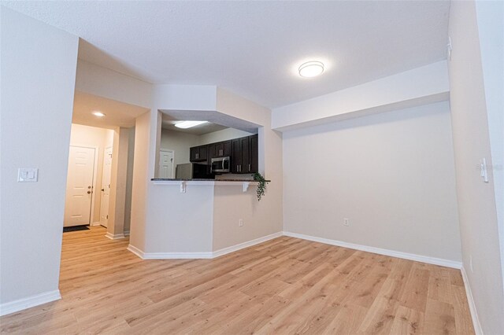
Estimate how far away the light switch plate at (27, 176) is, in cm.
186.7
